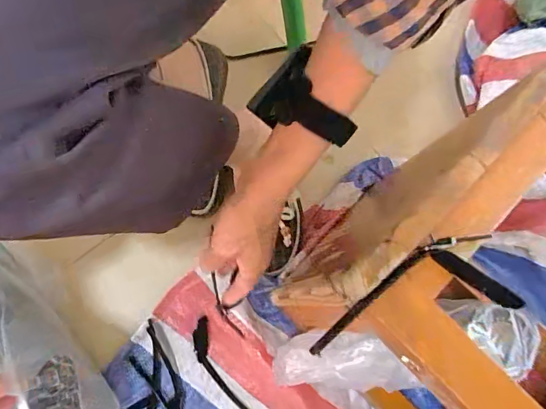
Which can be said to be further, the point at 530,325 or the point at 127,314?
the point at 127,314

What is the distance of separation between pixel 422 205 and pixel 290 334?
1.071 feet

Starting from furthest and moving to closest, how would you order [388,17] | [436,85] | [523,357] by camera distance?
[436,85] > [523,357] > [388,17]

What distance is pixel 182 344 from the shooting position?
0.541 meters

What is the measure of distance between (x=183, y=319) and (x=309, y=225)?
0.210 metres

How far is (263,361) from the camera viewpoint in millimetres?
528

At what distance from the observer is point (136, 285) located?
21.85 inches

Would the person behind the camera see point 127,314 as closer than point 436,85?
Yes

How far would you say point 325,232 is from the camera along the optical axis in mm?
591

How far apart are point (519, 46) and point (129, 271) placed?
0.618 m

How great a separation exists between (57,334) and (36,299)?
5.0cm

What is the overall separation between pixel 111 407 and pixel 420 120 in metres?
0.570

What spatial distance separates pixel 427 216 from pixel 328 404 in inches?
13.44

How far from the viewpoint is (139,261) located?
0.566 m

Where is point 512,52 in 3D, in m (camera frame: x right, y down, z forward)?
(0.323, -0.209, 0.661)

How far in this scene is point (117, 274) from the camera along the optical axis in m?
0.554

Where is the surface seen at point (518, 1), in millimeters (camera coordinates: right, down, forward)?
(345, -290, 693)

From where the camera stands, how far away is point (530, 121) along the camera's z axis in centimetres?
32.8

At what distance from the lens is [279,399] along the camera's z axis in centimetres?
52.9

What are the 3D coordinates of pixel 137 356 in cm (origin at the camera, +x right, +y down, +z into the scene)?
(-17.6, 19.7, 53.4)

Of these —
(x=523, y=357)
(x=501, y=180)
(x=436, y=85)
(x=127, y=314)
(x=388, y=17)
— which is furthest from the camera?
(x=436, y=85)

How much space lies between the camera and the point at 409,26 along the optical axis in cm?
28.1
